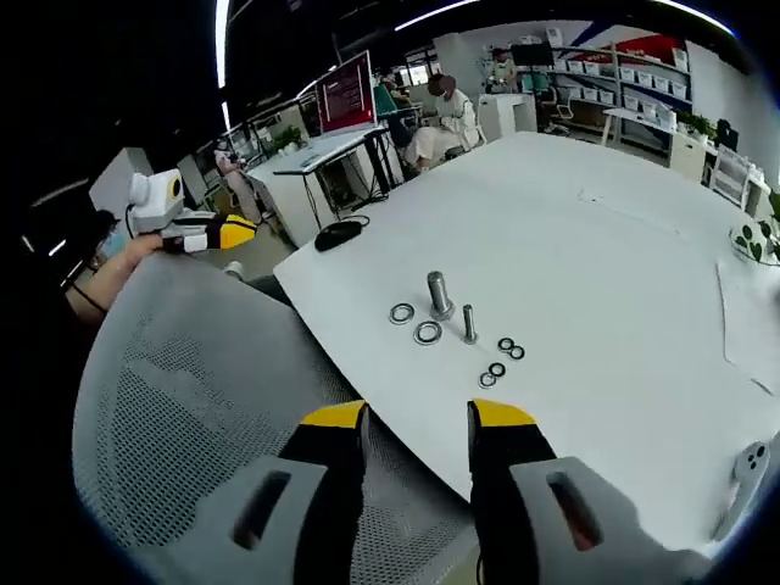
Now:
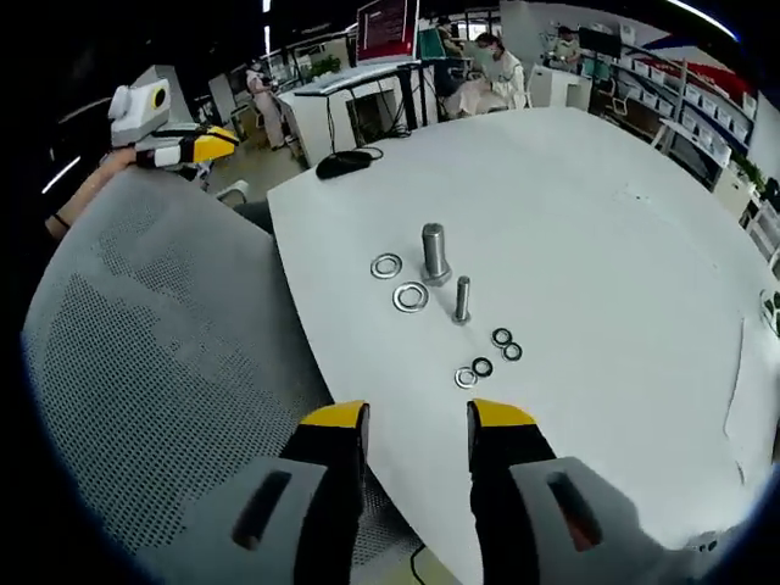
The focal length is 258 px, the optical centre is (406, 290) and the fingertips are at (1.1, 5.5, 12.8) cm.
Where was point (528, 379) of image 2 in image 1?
[537, 377]
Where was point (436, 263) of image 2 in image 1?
[442, 302]
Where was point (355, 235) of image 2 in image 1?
[366, 293]
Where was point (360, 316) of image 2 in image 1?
[390, 356]
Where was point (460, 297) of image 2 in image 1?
[467, 322]
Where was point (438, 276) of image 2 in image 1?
[445, 311]
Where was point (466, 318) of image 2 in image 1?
[475, 337]
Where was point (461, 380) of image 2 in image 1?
[483, 382]
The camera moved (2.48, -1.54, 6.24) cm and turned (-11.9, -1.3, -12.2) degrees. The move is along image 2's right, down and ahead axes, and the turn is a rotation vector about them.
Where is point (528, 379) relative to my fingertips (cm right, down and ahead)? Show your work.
In image 1: (537, 377)
Lens distortion: too large to triangulate
Depth: about 19.9 cm
Right of the camera: about 10.7 cm
Down from the camera: about 7.8 cm
From the fingertips = (right, down, depth) - fingertips = (10.7, 7.8, 19.9) - (1.1, 5.5, 12.8) = (9.6, 2.3, 7.1) cm
Is that point where the fingertips would close? no
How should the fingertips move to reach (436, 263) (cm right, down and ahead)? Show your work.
In image 1: (442, 302)
Lens distortion: small
With the camera's turn undone = (442, 302) rotated by (11.9, 1.3, 12.2) degrees = (451, 257)
Parallax in x = 451 - 436 = 15 px
Pixels from centre = 451 - 406 = 45 px
Depth = (focal length * move right - pixels from centre * move ahead) / parallax = (258 * 2.48 - 45 * 6.24) / 15 = (639.84 - 280.8) / 15 = 359.04 / 15 = 23.9 cm
Right of the camera = (x - centre x) * depth / focal length = (436 - 406) * 23.9 / 258 = 2.8 cm
Down from the camera = (y - centre y) * depth / focal length = (263 - 290) * 23.9 / 258 = -2.5 cm
From the fingertips = (right, down, depth) - fingertips = (2.8, -2.5, 23.9) - (1.1, 5.5, 12.8) = (1.7, -8.0, 11.1) cm
Is that point where the fingertips would close? no
